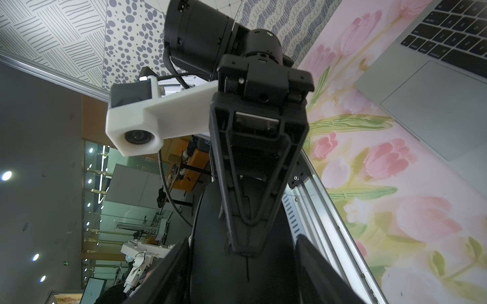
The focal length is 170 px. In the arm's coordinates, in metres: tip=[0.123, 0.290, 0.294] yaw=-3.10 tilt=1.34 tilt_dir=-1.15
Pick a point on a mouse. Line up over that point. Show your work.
Mouse: at (237, 279)
Spot straight below the gripper: (242, 245)
Error right in the image: about 0.004 m
Error up in the image: about -0.015 m
Image right, in the arm's axes = (cos(yaw), sin(yaw)) = (cos(-3.10), sin(-3.10)) = (-0.999, -0.042)
Image up, in the arm's axes = (-sin(yaw), cos(yaw)) = (0.042, -0.999)
Move = error right * image right + error up * image up = 0.004 * (-0.999, -0.042) + (-0.015) * (0.042, -0.999) = (-0.005, 0.015) m
Goal = tip + move = (0.123, 0.290) + (-0.005, 0.015) = (0.118, 0.305) m
Distance to move = sqrt((-0.005)^2 + 0.015^2) = 0.016 m
Lined up to begin with (within 0.02 m)? 0.016 < 0.02, so yes
